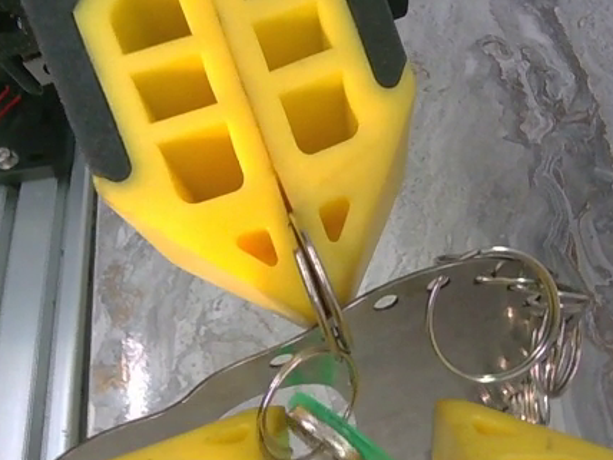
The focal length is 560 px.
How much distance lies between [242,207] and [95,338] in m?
0.24

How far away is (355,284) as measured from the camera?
0.303 feet

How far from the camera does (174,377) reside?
0.28 metres

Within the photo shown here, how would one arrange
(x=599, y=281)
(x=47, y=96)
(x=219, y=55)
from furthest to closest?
1. (x=47, y=96)
2. (x=599, y=281)
3. (x=219, y=55)

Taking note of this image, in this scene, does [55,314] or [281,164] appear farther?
[55,314]

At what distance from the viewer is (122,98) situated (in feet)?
0.28

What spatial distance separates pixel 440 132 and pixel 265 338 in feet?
0.56

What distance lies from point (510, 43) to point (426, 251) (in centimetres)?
18.8

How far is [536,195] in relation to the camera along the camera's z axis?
0.32 meters

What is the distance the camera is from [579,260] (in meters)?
0.29

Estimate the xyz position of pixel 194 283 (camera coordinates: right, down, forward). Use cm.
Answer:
(-6.0, 2.8, 30.8)

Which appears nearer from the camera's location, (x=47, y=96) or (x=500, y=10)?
(x=47, y=96)

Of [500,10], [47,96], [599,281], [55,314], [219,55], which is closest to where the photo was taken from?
[219,55]

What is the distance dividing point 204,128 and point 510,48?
0.36 metres

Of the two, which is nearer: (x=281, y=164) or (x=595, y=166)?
(x=281, y=164)

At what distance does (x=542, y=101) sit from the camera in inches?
14.12

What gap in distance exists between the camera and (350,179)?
0.09 meters

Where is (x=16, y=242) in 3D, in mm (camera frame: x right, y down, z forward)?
(-165, 7, 334)

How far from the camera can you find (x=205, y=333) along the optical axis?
11.48 inches

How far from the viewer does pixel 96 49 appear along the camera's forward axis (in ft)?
0.28

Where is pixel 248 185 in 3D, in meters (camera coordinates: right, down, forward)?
(-0.008, -0.007, 0.084)

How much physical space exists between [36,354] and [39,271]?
4.9 centimetres

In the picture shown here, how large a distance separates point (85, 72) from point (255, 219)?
3.3 cm
